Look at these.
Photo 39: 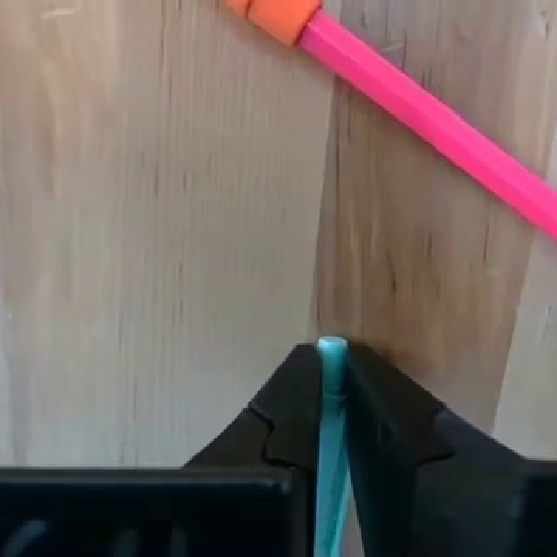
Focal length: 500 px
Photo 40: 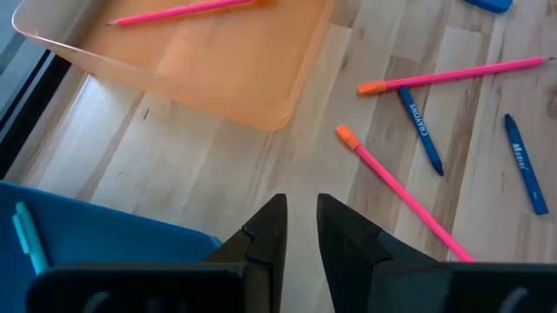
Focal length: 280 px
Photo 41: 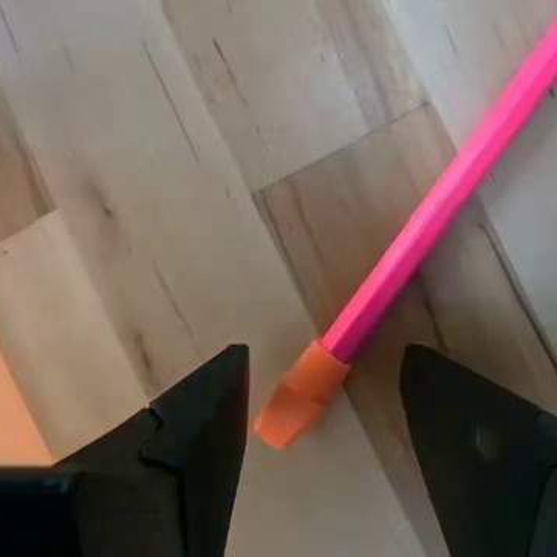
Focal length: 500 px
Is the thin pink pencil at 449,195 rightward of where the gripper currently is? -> Yes.
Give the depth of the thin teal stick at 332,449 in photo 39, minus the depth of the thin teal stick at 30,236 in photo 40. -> -13.6 cm.
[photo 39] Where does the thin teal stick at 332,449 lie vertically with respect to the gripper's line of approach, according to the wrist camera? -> Down: 1.4 cm.
